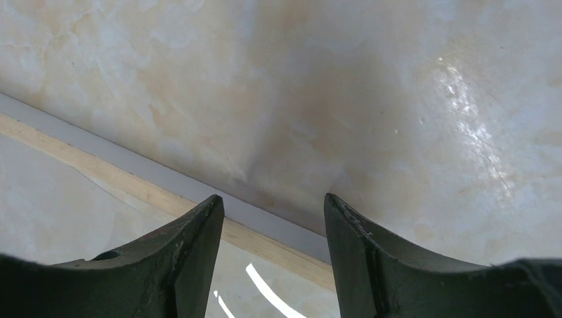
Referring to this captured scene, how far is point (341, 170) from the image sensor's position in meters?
0.144

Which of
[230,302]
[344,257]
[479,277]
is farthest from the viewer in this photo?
[230,302]

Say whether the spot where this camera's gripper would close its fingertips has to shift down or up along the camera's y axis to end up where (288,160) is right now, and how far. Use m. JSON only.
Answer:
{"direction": "up", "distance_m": 0.021}

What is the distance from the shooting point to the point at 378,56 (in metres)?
0.123

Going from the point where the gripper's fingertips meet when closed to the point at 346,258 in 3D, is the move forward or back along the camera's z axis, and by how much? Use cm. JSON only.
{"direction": "back", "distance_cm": 4.3}

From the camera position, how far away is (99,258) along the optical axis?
0.073m

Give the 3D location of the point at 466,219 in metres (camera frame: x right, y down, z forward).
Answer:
(0.086, 0.027, 0.132)

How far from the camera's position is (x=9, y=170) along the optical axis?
23.1cm

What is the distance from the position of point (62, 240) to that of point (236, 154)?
0.625 feet

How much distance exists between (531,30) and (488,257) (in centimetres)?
9.9

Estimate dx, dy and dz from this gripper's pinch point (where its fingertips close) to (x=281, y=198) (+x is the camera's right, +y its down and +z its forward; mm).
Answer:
(4, 0, 11)

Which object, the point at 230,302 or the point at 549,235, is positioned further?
the point at 230,302

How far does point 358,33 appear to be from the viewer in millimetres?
123

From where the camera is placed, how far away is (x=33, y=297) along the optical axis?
39mm

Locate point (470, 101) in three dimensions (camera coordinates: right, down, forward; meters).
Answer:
(0.079, -0.025, 0.118)

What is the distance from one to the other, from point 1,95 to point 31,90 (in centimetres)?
3.2

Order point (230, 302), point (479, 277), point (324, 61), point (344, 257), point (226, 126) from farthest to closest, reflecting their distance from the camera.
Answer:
point (230, 302), point (226, 126), point (324, 61), point (344, 257), point (479, 277)

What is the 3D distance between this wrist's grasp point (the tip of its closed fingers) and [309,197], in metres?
0.020

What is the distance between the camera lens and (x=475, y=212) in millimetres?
130

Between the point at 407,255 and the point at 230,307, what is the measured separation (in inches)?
6.29

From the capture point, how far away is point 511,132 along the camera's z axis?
0.382ft

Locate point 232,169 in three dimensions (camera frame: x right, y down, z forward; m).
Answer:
(-0.028, 0.005, 0.164)

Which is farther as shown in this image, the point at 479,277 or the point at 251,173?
the point at 251,173

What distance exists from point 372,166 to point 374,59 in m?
0.049

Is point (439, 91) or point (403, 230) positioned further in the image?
point (403, 230)

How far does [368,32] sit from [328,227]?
0.301 ft

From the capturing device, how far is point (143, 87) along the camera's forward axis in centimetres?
16.6
